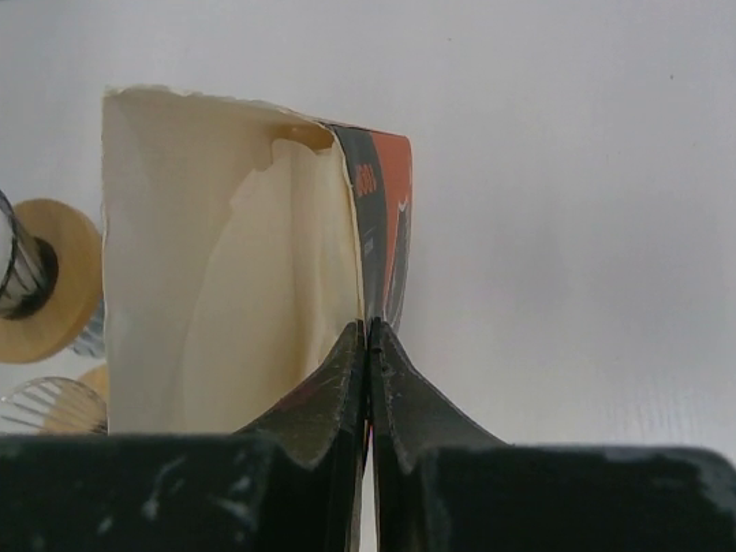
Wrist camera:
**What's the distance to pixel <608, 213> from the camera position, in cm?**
I'd say 38.2 cm.

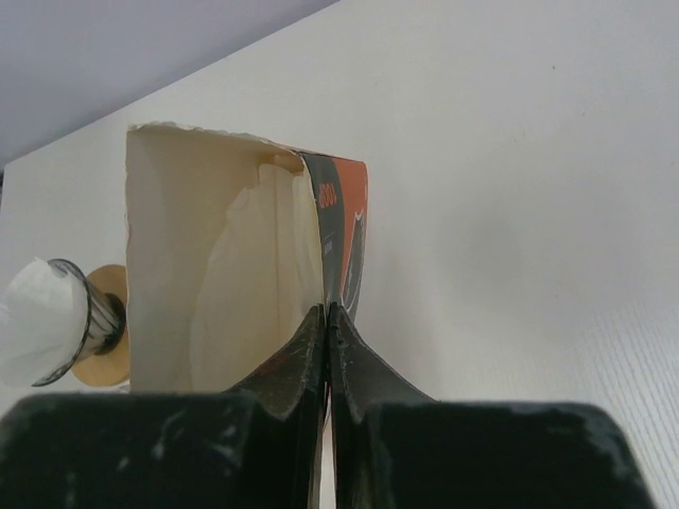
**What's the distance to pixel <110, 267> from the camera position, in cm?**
I'd say 41.6 cm.

